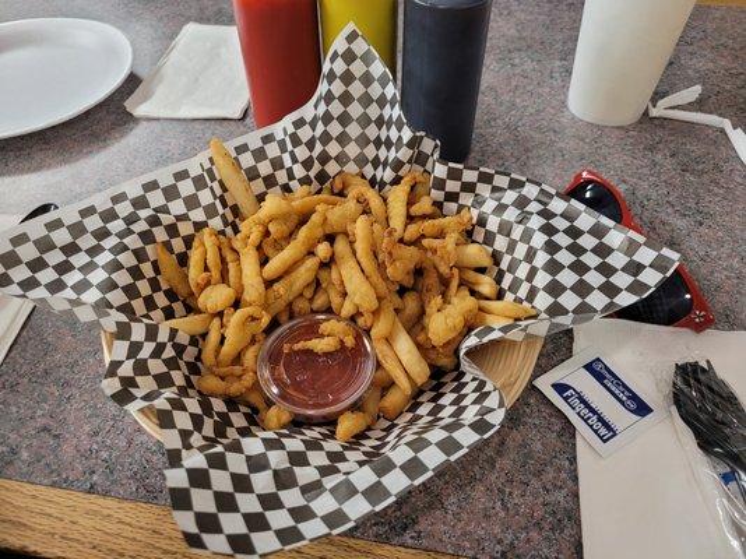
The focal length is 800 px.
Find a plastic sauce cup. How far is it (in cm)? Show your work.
Location: (315, 371)
Opposite edges: (257, 365), (372, 378)
Span in the image = √((372 − 257)² + (378 − 365)²) = 116 px
Actual span ≈ 6.8 cm
Distance = focal length × actual span / span in the image = 800 × 6.8 / 116 = 46.9 cm
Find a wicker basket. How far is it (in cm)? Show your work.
Location: (486, 357)
Opposite edges: (105, 357), (537, 357)
Span in the image = 537 − 105 = 432 px
Actual span ≈ 24.7 cm
Distance = focal length × actual span / span in the image = 800 × 24.7 / 432 = 45.7 cm
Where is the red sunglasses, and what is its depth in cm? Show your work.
Location: (667, 294)
Opposite edges: (580, 172), (697, 331)
Span in the image = √((697 − 580)² + (331 − 172)²) = 197 px
Actual span ≈ 12.1 cm
Distance = focal length × actual span / span in the image = 800 × 12.1 / 197 = 49.1 cm
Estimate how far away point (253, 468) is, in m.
0.407
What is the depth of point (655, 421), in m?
0.452
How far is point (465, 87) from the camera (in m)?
0.553
